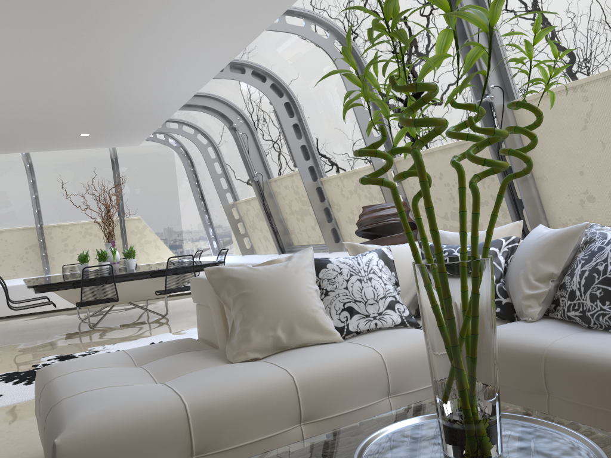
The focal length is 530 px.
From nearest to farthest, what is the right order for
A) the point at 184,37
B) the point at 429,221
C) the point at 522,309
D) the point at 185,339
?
the point at 429,221 → the point at 522,309 → the point at 185,339 → the point at 184,37

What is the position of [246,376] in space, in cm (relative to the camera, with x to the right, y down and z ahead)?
(-24, 61, 220)

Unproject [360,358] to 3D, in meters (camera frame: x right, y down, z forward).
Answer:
(0.25, 0.58, 2.38)

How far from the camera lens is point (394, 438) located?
1544 mm

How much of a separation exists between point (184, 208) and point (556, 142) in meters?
8.44

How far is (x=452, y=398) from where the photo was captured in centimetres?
130

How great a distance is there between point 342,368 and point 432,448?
34.4 inches

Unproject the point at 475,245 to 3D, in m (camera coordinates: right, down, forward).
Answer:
(0.41, 0.04, 1.28)

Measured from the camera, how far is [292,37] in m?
5.86

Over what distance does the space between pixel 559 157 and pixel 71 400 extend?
375 cm

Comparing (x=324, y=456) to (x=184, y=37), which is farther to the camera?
(x=184, y=37)

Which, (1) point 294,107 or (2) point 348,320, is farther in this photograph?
(1) point 294,107

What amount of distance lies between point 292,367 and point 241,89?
19.3 ft

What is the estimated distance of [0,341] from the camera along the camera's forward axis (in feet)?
23.7

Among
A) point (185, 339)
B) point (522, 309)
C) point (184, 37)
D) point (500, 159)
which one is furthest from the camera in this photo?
point (184, 37)

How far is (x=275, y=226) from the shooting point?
8.46 metres

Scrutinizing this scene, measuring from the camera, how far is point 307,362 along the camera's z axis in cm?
233

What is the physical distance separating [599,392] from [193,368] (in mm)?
1701

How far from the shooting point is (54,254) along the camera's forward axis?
1066cm

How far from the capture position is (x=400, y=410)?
1.77 metres

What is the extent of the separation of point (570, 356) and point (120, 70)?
4926 millimetres

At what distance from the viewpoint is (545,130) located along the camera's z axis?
163 inches

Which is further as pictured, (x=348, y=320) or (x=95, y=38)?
(x=95, y=38)
